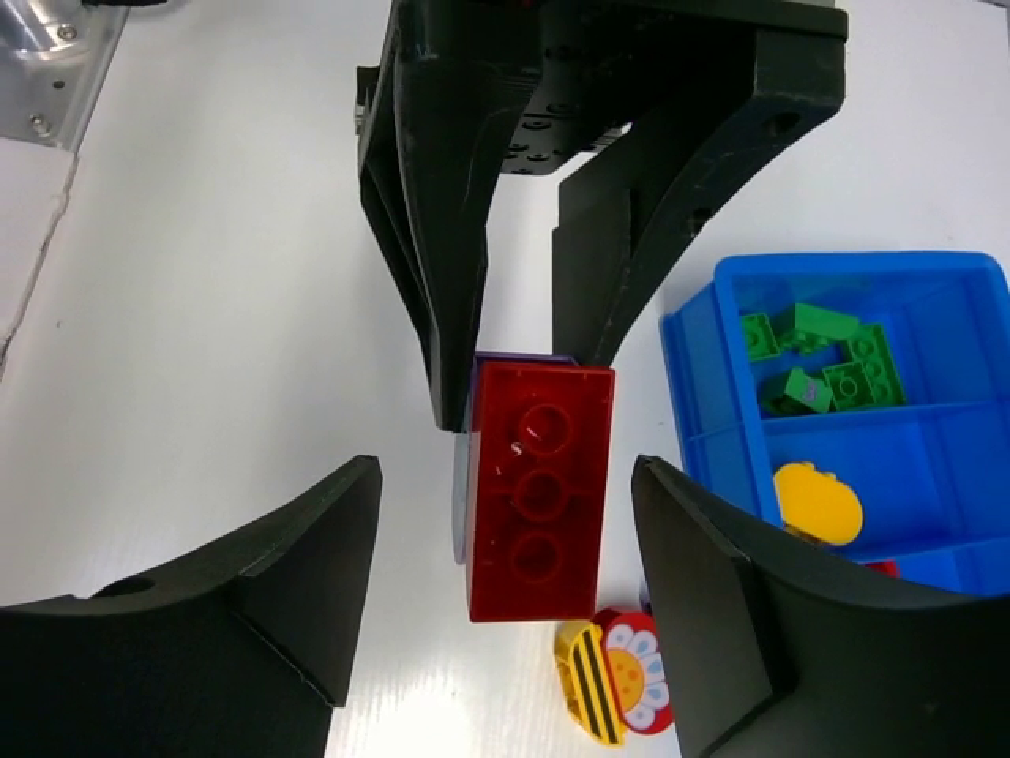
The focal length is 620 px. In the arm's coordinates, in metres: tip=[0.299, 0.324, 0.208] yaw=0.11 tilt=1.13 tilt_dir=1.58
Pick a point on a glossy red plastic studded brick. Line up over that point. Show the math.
Glossy red plastic studded brick: pixel (542, 417)
Going straight down, the gripper lands at: (504, 476)
Gap right in the image ~ 0.008 m
Gap up in the image ~ 0.013 m
Image right, in the arm's axes = (cos(yaw), sin(yaw)) = (cos(0.11), sin(0.11)) = (0.994, 0.110)
Image up, in the arm's axes = (-sin(yaw), cos(yaw)) = (-0.110, 0.994)
Move = gap right * image right + gap up * image up = 0.008 * (0.994, 0.110) + 0.013 * (-0.110, 0.994) = (0.007, 0.014) m
Goal = tip + move = (0.299, 0.324) + (0.007, 0.014) = (0.306, 0.338) m
Distance to move = sqrt(0.007**2 + 0.014**2) = 0.016 m
Lined up to begin with (within 0.02 m)? 0.016 < 0.02, so yes
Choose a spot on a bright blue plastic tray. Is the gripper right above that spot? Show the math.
Bright blue plastic tray: pixel (923, 465)
Going straight down, the gripper lands at: (504, 476)
Gap right in the image ~ 0.341 m
Gap up in the image ~ 0.038 m
Image right, in the arm's axes = (cos(yaw), sin(yaw)) = (cos(0.11), sin(0.11)) = (0.994, 0.110)
Image up, in the arm's axes = (-sin(yaw), cos(yaw)) = (-0.110, 0.994)
Move = gap right * image right + gap up * image up = 0.341 * (0.994, 0.110) + 0.038 * (-0.110, 0.994) = (0.335, 0.075) m
Goal = tip + move = (0.299, 0.324) + (0.335, 0.075) = (0.634, 0.399) m
Distance to move = sqrt(0.335**2 + 0.075**2) = 0.343 m
Lined up (within 0.02 m)? 0.343 >= 0.02, so no
